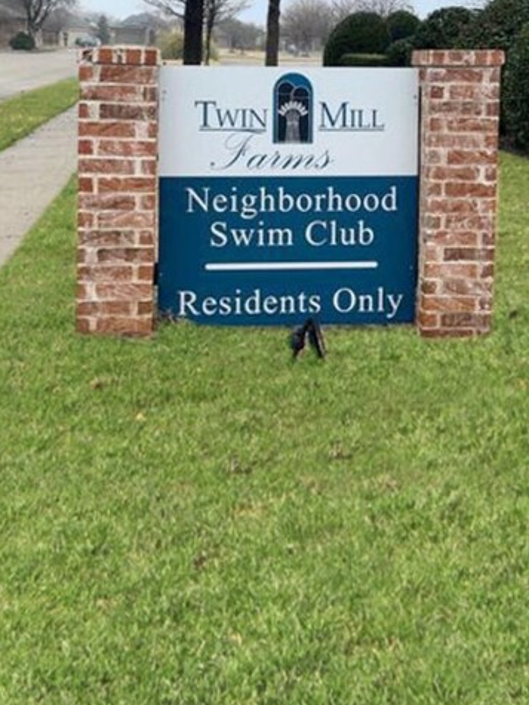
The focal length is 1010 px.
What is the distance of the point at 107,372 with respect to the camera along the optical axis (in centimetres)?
444

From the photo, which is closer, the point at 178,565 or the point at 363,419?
the point at 178,565

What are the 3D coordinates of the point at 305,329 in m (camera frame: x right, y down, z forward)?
(0.19, -0.11, 4.62)

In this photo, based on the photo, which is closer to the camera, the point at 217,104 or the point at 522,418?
the point at 522,418

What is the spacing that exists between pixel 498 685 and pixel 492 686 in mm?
15

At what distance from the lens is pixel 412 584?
2.72 m

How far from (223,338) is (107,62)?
4.67ft

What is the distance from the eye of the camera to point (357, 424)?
388 cm

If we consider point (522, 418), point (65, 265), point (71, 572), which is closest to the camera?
point (71, 572)

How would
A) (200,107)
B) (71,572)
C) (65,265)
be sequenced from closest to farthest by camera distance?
1. (71,572)
2. (200,107)
3. (65,265)

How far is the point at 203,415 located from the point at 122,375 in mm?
591

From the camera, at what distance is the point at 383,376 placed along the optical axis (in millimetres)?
4426

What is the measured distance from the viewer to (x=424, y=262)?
493 centimetres

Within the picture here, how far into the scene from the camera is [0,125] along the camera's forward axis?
53.7 feet

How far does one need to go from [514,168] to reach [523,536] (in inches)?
389

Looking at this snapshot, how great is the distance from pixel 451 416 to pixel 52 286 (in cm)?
284

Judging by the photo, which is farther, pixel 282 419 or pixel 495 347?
pixel 495 347

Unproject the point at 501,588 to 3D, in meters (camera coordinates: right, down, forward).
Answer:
(0.62, 0.62, 2.69)

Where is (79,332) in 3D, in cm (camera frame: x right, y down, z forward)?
(-90, -10, 494)

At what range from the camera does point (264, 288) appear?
16.0 ft

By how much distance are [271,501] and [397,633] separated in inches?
31.5

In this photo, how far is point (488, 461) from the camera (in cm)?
353

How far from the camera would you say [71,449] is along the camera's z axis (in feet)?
11.9
